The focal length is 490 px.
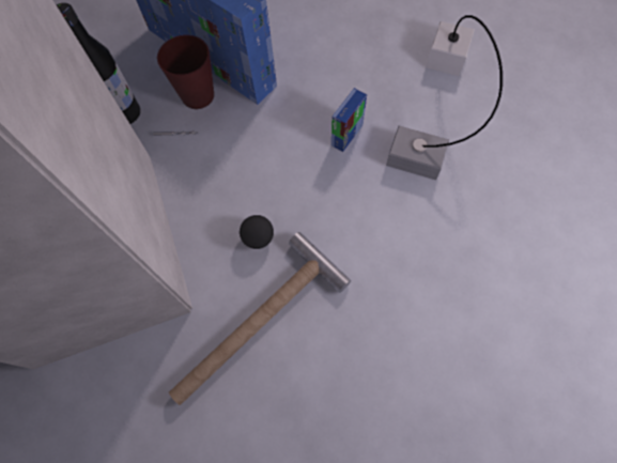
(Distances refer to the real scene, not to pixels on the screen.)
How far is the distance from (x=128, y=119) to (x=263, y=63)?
25.9 cm

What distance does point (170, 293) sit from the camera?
63.3 centimetres

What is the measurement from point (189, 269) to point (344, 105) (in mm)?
355

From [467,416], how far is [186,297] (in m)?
0.430

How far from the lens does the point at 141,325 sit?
0.705m

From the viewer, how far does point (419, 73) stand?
2.931 feet

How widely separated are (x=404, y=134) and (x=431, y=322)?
30.5 centimetres

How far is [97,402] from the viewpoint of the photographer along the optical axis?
2.253ft

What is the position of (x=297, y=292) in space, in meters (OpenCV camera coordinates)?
(-0.016, 0.091, 0.724)

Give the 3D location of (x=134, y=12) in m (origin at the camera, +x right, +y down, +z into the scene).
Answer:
(-0.350, -0.440, 0.968)

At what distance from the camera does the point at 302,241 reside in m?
0.744

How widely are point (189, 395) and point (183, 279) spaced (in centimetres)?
17.0

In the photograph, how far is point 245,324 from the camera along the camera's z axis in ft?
2.295

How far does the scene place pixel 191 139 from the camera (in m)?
0.850

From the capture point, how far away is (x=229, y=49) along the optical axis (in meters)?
0.785

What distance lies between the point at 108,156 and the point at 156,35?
51.0 cm

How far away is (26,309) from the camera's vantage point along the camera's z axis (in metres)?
0.522

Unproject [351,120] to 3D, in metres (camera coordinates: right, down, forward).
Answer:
(0.068, -0.177, 0.772)
